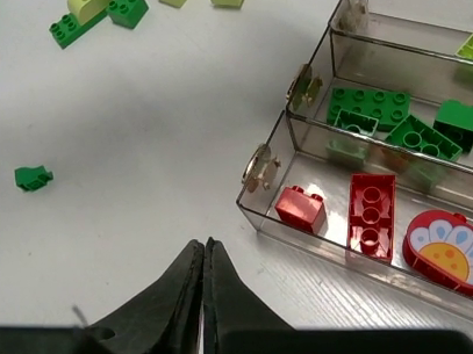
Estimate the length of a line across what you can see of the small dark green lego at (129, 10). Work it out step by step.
Physical span ≈ 3.6 cm
Endpoints: (114, 0), (141, 18)
Span in the image = √((141 − 114)² + (18 − 0)²) = 32 px
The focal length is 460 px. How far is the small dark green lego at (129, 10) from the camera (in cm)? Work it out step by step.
Depth = focal length × physical span / span in the image = 460 × 3.6 / 32 = 51.8 cm
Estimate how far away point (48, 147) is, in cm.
46.7
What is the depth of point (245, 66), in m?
0.44
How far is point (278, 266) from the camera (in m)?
0.36
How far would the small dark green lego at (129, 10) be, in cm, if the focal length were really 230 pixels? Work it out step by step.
Depth = focal length × physical span / span in the image = 230 × 3.6 / 32 = 25.9 cm
